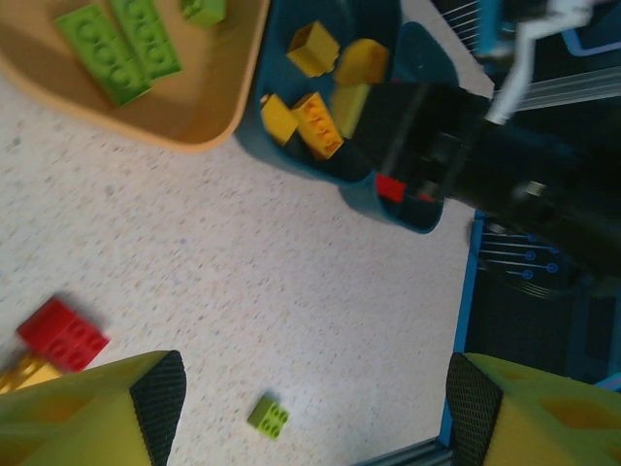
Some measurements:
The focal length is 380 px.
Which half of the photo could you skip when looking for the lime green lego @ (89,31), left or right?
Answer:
right
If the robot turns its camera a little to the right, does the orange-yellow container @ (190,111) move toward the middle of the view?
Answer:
no
